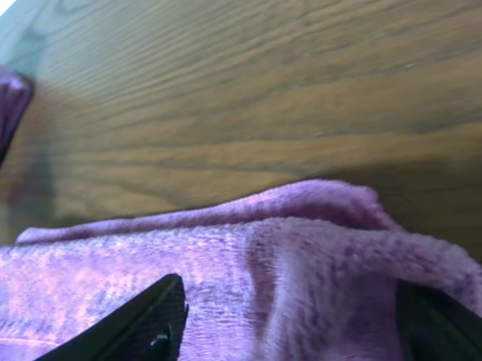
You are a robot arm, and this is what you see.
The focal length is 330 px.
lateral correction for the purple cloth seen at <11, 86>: 29.1 cm left
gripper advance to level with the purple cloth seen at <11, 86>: 27.5 cm
